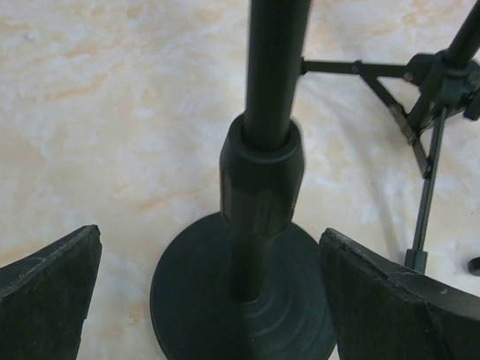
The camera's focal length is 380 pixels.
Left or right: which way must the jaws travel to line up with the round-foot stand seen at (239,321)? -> right
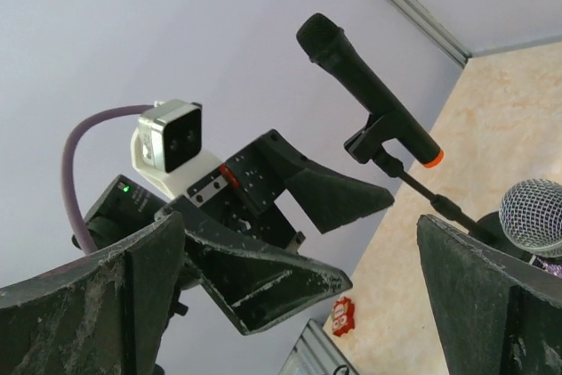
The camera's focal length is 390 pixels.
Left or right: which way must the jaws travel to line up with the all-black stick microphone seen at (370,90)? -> right
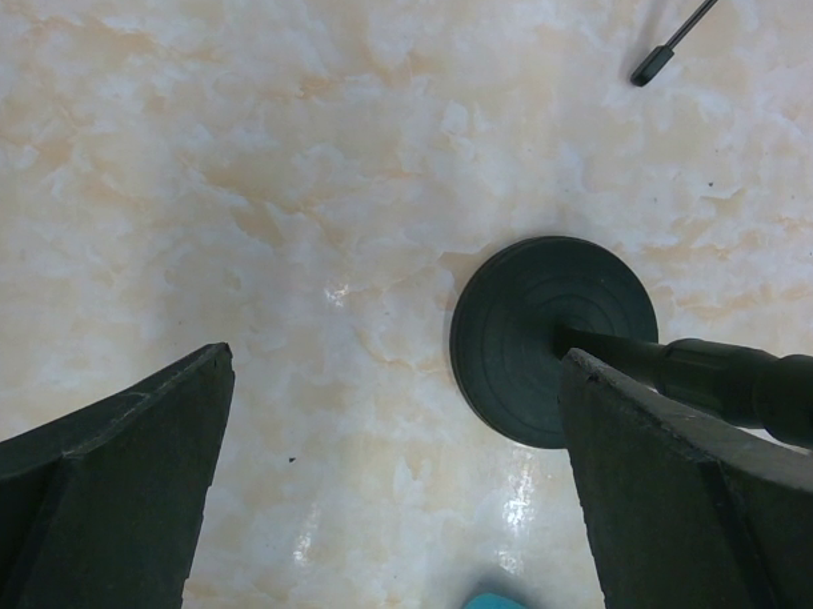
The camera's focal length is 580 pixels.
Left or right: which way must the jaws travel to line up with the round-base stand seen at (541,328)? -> right
